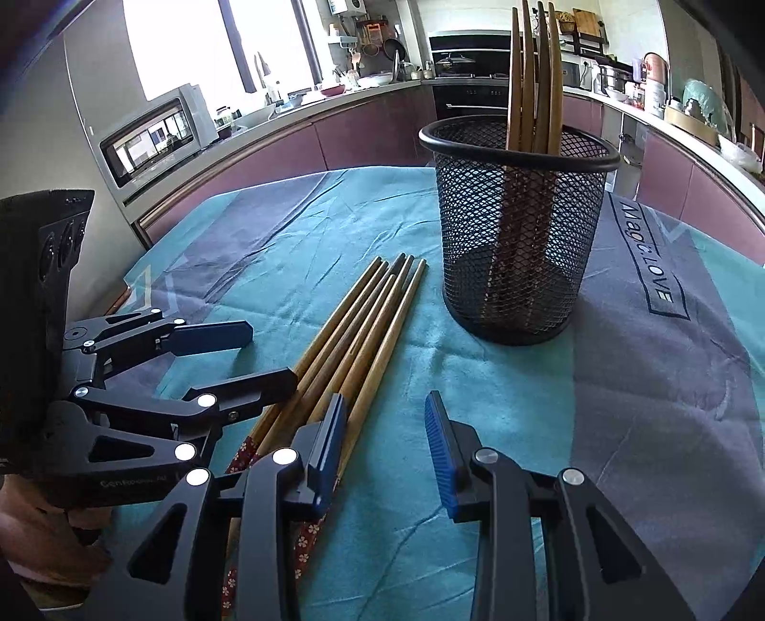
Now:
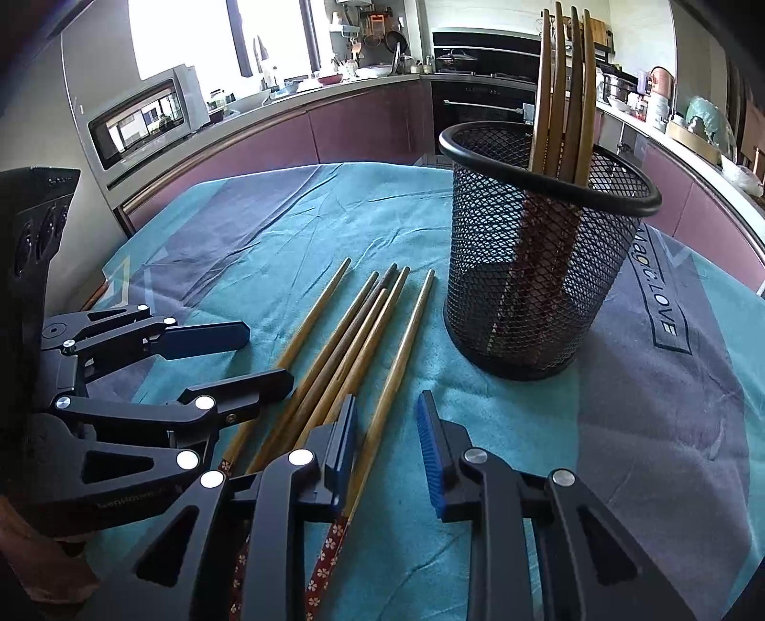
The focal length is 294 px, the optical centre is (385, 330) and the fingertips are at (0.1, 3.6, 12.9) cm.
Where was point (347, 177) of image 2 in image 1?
[354, 181]
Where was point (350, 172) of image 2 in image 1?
[356, 176]
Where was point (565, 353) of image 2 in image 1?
[556, 317]
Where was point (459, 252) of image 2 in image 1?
[449, 233]
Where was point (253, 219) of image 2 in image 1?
[267, 225]
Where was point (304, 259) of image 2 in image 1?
[315, 255]
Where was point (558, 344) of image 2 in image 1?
[548, 307]
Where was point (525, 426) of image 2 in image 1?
[521, 385]
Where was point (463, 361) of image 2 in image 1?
[461, 331]
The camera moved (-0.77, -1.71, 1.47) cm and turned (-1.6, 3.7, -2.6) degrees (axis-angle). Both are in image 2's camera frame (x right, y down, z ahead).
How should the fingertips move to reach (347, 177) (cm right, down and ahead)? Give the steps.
In image 1: (354, 181)
Lens distortion: too large to triangulate
Depth ≈ 28.0 cm
Right of the camera ≈ -4.0 cm
Down from the camera ≈ -16.2 cm
Offset = (right, down, depth) − fingertips = (-4.0, -16.2, 28.0) − (0.1, 3.6, 12.9) = (-4.1, -19.8, 15.1) cm
Is that point where the fingertips would close? no
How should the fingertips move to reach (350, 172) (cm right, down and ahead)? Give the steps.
In image 1: (356, 176)
Lens distortion: too large to triangulate
Depth ≈ 28.5 cm
Right of the camera ≈ -3.7 cm
Down from the camera ≈ -17.3 cm
Offset = (right, down, depth) − fingertips = (-3.7, -17.3, 28.5) − (0.1, 3.6, 12.9) = (-3.8, -20.9, 15.6) cm
Is that point where the fingertips would close? no
